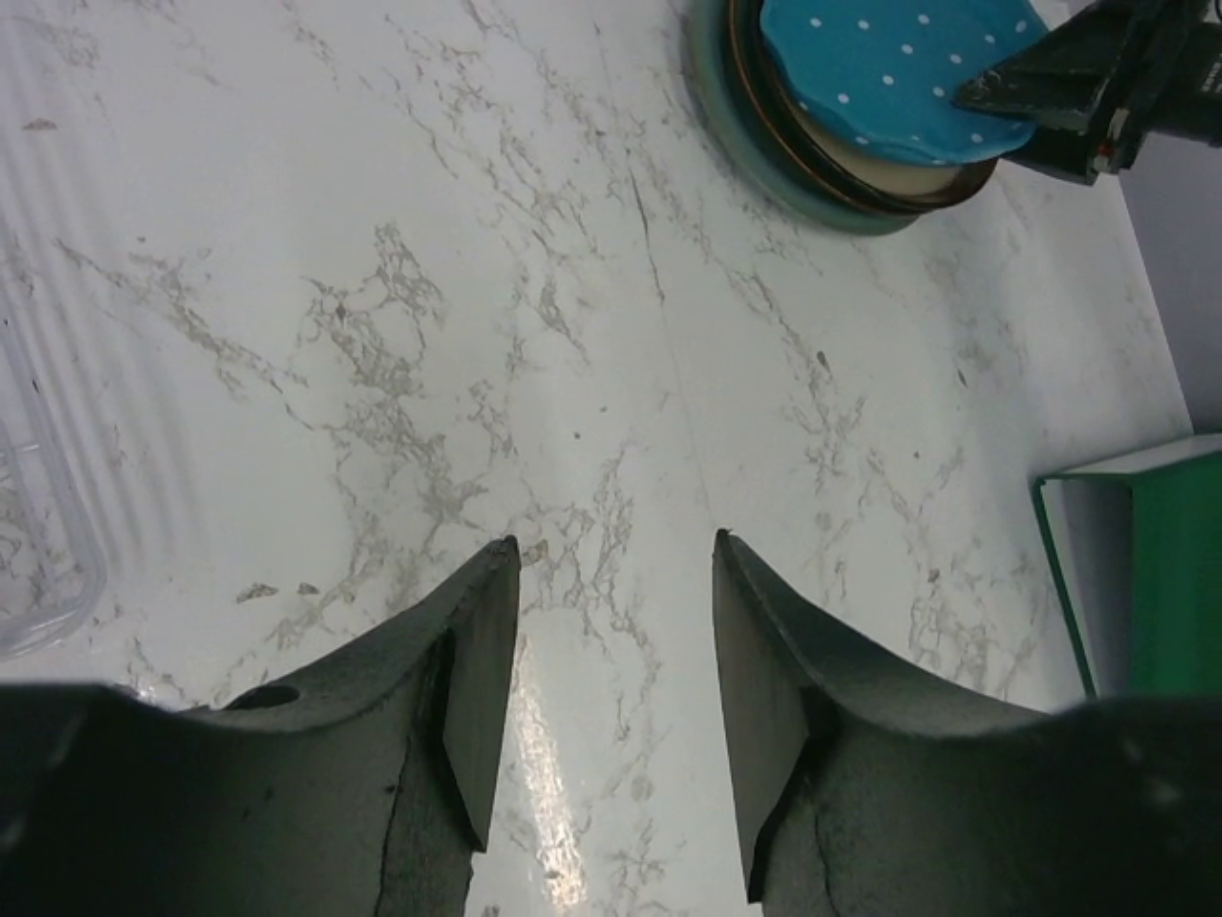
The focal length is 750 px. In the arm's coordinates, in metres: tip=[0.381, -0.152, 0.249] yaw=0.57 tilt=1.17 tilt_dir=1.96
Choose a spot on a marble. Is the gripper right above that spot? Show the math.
Marble: pixel (384, 285)
Spot straight below the gripper: (423, 614)
Error right in the image ~ -0.032 m
Error up in the image ~ 0.163 m
Image right, in the arm's axes = (cos(yaw), sin(yaw)) = (cos(0.57), sin(0.57)) = (0.842, 0.540)
Image up, in the arm's axes = (-sin(yaw), cos(yaw)) = (-0.540, 0.842)
Move = error right * image right + error up * image up = -0.032 * (0.842, 0.540) + 0.163 * (-0.540, 0.842) = (-0.115, 0.120) m
New position = tip + move = (0.381, -0.152) + (-0.115, 0.120) = (0.266, -0.032) m
Length of the move = sqrt((-0.115)**2 + 0.120**2) = 0.166 m
Lined up (within 0.02 m)? 0.166 >= 0.02, so no
